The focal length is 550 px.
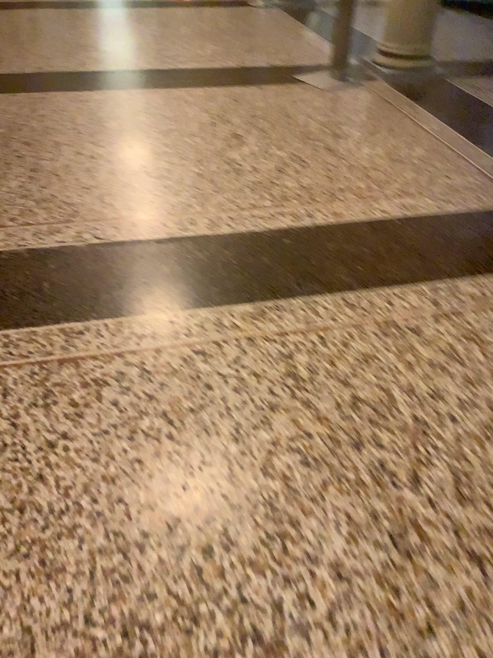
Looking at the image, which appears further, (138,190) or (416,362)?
(138,190)

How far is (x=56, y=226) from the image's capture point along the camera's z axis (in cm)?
244

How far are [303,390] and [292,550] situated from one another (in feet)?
1.74

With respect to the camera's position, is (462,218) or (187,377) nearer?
(187,377)

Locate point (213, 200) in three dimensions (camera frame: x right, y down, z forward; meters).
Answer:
(-0.16, -0.60, 2.72)

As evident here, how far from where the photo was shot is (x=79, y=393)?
1646 mm

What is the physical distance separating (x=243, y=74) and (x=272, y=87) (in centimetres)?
35

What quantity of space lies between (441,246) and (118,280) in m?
1.42

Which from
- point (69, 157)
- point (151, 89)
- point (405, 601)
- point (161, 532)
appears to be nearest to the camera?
point (405, 601)

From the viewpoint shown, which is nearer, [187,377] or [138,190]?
[187,377]

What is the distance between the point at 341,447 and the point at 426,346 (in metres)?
0.57

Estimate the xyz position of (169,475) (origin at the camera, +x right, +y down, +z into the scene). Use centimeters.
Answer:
(-20, 40, 142)

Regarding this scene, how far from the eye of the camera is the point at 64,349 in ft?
5.91

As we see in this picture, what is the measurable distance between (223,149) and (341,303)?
1624mm

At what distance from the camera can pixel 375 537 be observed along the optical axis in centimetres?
131

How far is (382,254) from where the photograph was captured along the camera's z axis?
93.3 inches

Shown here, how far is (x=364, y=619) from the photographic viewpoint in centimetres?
116

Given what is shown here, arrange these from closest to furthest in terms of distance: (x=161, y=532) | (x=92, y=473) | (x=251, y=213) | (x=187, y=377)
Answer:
(x=161, y=532) → (x=92, y=473) → (x=187, y=377) → (x=251, y=213)

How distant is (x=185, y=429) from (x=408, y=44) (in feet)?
13.2

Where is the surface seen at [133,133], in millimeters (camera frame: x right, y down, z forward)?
(-703, -1182, 3439)

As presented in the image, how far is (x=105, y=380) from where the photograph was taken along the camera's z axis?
5.56 feet

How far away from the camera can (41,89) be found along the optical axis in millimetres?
4172

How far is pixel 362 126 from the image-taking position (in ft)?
12.3
